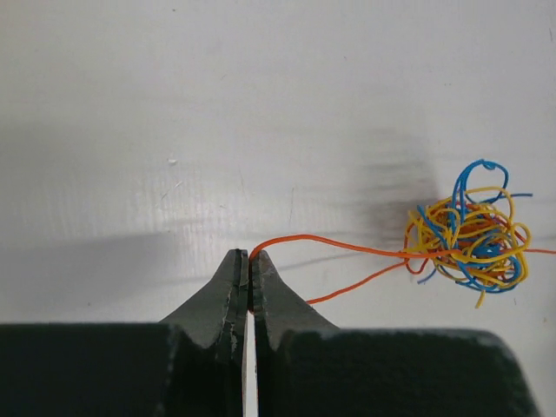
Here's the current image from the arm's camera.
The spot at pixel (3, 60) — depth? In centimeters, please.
around 16.3 cm
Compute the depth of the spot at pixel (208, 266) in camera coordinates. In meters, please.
around 0.207 m
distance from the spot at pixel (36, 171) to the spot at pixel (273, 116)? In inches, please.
around 5.1 in
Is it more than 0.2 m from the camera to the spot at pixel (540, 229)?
yes
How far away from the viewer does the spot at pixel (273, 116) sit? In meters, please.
around 0.228 m
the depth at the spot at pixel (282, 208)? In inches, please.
around 9.1 in
